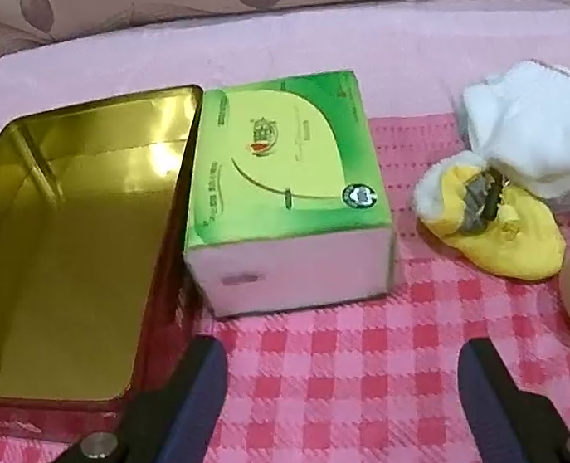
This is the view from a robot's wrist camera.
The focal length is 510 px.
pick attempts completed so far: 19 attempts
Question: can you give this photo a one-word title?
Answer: tabletop

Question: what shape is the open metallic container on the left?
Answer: it's rectangular with rounded corners.

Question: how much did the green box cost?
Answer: can't tell from the photo

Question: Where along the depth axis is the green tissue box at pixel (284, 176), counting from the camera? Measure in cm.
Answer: ~24.2 centimetres.

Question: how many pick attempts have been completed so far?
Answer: 19 attempts have been completed so far.

